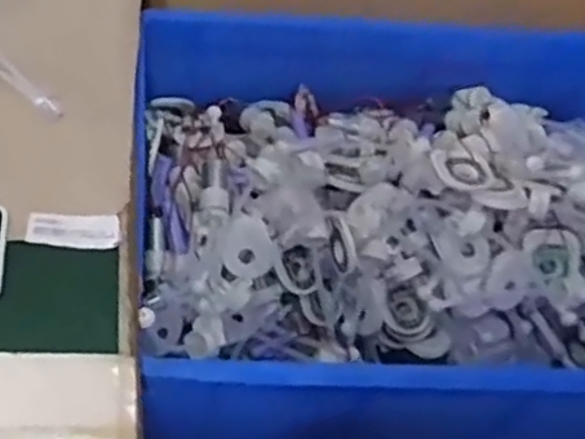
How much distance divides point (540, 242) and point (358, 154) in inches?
7.24

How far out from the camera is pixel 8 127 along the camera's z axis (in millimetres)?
605

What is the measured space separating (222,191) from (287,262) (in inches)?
3.74

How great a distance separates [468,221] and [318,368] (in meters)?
0.231

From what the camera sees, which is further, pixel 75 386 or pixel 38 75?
pixel 38 75

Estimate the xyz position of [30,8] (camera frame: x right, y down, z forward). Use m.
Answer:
(-0.243, -0.198, 0.687)

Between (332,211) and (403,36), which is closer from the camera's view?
(332,211)

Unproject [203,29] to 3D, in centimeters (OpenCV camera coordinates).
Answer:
(-9.2, -19.5, 78.7)

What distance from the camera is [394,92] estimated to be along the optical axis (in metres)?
0.880

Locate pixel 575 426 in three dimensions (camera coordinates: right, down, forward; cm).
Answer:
(21.2, 15.9, 66.5)

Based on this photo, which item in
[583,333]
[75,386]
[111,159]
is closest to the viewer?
[75,386]

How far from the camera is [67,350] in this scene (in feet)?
1.687

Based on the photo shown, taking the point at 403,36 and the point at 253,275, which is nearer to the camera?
the point at 253,275

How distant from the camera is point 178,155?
2.442 ft

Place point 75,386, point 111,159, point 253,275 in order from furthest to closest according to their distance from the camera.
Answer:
point 253,275, point 111,159, point 75,386

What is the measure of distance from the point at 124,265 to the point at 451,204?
0.320m

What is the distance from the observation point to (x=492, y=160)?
0.752 meters

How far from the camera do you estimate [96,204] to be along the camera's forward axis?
0.584 metres

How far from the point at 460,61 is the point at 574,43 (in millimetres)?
106

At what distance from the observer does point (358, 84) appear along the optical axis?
2.866 feet

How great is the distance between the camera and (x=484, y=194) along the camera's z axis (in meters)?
0.731

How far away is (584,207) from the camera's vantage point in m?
0.764
